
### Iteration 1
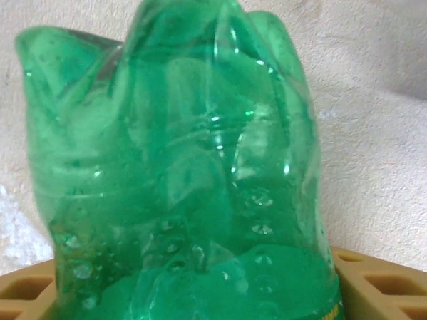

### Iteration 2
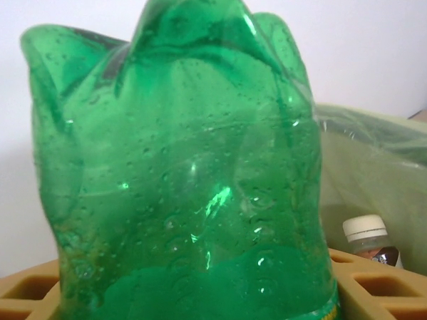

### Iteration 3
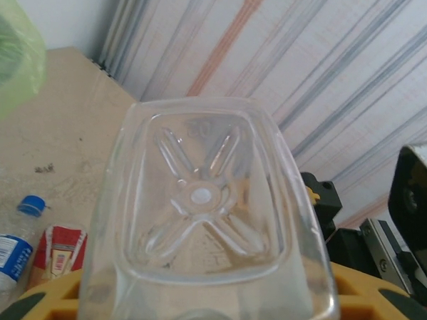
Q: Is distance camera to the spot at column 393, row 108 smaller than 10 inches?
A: No.
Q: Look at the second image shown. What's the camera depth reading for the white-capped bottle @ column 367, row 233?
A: 9.0 inches.
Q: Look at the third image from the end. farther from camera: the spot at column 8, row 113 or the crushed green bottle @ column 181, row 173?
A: The spot at column 8, row 113.
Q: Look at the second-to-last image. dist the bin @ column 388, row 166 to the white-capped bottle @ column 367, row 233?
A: 2.4 inches.
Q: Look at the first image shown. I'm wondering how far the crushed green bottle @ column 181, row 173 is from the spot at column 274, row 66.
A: 1.6 inches.
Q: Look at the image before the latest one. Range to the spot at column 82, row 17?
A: 9.8 inches.
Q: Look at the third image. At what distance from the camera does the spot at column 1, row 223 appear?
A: 14.7 inches.
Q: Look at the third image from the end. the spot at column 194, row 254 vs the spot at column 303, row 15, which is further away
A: The spot at column 303, row 15.
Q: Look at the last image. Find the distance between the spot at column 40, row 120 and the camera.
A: 20.3 inches.
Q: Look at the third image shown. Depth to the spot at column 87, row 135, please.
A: 21.8 inches.
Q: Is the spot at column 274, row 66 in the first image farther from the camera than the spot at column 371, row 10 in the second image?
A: No.
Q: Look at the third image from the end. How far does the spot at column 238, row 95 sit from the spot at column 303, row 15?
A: 1.7 inches.
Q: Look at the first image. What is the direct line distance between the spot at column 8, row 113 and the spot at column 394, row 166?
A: 5.2 inches.
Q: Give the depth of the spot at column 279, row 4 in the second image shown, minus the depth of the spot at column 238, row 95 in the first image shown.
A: 10.3 inches.
